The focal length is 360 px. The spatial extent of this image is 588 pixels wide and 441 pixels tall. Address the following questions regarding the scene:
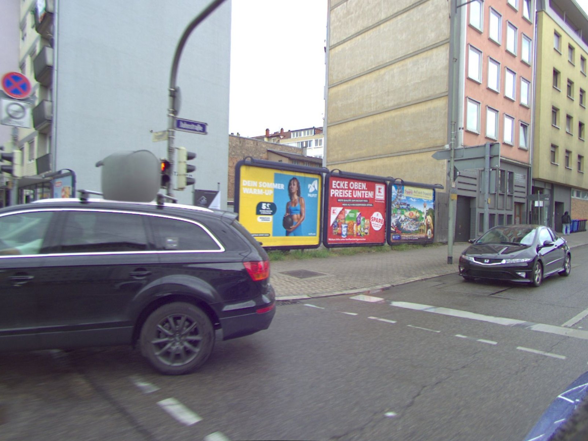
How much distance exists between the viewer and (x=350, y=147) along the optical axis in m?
25.6

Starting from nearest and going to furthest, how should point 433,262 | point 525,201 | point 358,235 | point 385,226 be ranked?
1. point 433,262
2. point 358,235
3. point 385,226
4. point 525,201

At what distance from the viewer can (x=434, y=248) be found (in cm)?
1743

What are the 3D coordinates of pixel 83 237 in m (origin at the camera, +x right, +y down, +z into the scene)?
(-2.11, 0.17, 3.56)

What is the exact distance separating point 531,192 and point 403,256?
17.5 meters

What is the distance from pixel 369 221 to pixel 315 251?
3279 millimetres

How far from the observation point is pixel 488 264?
920 centimetres

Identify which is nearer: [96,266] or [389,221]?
[96,266]

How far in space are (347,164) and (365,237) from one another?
1139 cm

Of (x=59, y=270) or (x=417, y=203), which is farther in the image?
(x=417, y=203)

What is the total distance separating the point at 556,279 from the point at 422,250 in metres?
6.91

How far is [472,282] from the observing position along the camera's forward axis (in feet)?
31.1

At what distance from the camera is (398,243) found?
1672cm

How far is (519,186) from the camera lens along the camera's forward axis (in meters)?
25.2

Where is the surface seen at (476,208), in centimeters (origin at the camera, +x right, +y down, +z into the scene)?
(1067, -67, 2184)

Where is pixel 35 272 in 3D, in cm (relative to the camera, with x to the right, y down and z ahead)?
(-239, 46, 327)

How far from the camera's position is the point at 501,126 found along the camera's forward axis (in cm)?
2292

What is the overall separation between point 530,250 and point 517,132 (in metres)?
19.0

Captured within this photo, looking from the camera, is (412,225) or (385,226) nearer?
(385,226)

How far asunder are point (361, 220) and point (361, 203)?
675 mm

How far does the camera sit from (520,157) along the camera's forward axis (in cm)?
2486

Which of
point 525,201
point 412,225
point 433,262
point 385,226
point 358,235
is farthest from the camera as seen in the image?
point 525,201

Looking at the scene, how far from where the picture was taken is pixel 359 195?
15048 mm
